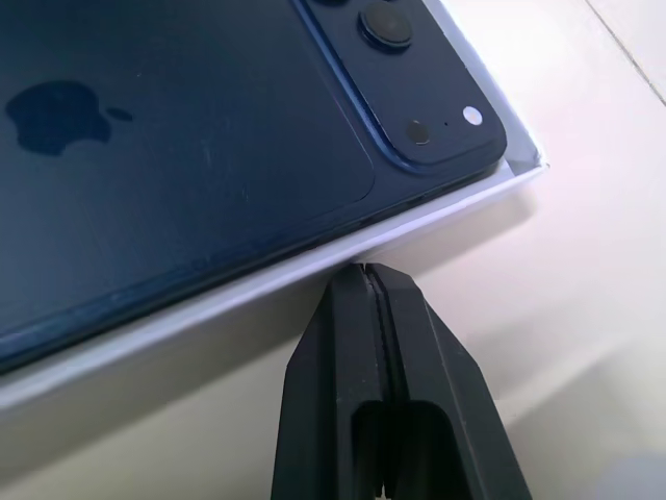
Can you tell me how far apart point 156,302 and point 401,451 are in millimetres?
46

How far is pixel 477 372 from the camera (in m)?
0.07

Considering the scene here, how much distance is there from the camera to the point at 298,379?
0.06 metres

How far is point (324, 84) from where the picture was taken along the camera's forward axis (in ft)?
0.31

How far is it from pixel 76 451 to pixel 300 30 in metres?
0.10

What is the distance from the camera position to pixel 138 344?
0.07m

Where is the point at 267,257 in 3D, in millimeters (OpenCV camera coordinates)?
(-11, 2, 78)

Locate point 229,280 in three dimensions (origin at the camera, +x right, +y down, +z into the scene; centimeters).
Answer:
(-1.8, 0.6, 7.7)

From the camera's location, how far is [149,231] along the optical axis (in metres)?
0.07

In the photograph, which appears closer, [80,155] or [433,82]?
[80,155]

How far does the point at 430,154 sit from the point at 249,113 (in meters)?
0.04

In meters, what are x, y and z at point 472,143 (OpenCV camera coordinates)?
(0.036, -0.026, 0.102)

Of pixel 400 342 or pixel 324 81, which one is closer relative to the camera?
pixel 400 342

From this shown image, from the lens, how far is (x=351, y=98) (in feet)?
0.31

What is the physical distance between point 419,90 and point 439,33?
0.93 inches

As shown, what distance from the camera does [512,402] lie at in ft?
0.37

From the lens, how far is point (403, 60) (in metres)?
0.10

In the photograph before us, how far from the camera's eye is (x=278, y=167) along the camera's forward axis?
8.3 cm

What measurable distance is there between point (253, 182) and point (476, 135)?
0.06 meters

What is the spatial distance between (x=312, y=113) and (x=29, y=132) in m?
0.05

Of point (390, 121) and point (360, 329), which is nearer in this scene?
point (360, 329)
